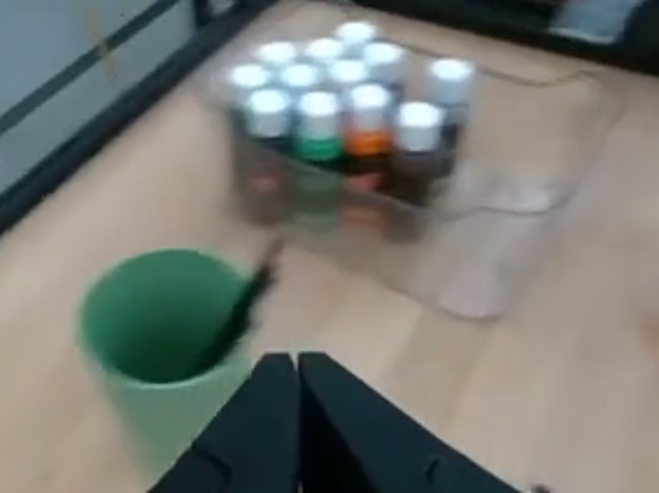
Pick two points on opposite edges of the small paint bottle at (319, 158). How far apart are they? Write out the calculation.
Actual span ≈ 9.2 cm
Edges: (319, 91), (319, 229)
Span in pixels = 229 - 91 = 138 px
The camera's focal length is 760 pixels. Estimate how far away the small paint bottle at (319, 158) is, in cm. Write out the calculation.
Distance = focal length * actual span / span in pixels = 760 * 9.2 / 138 = 50.7 cm
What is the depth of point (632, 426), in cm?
43.1
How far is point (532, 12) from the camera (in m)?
0.738
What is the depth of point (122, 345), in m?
0.385
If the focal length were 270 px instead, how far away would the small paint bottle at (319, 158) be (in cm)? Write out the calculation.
Distance = focal length * actual span / span in pixels = 270 * 9.2 / 138 = 18.0 cm
